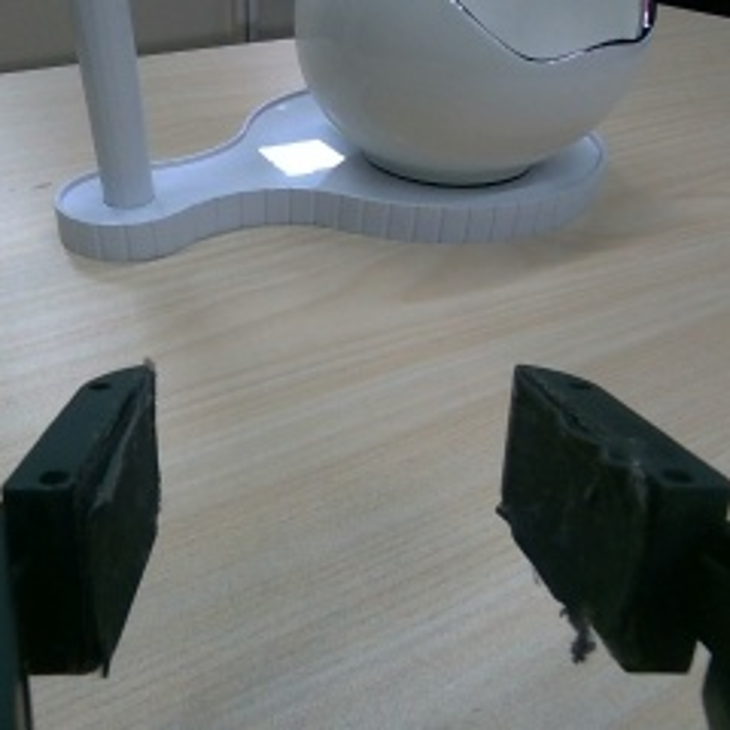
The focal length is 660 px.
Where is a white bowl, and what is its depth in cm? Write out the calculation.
Position in the image: (460, 86)
Edges: (311, 92), (622, 92)
Size in the image = 622 − 311 = 311 px
True size ≈ 11.3 cm
Distance = focal length × true size ÷ size in the image = 660 × 11.3 ÷ 311 = 24.0 cm
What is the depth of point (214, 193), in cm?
26.2
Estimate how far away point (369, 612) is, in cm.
13.5
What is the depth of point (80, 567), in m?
0.069
